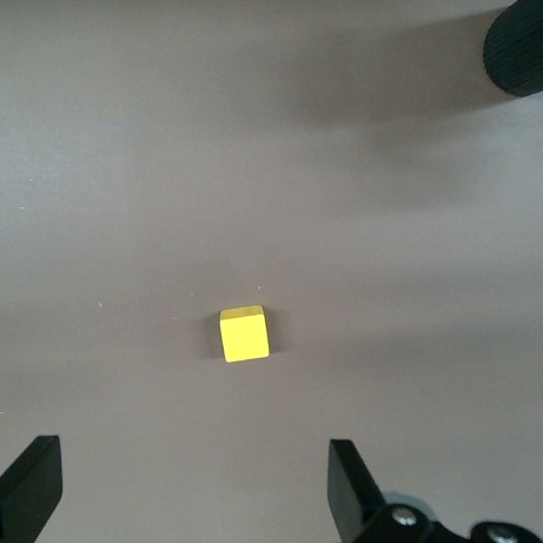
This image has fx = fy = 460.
### The yellow block less wide than 1.4 inches?
no

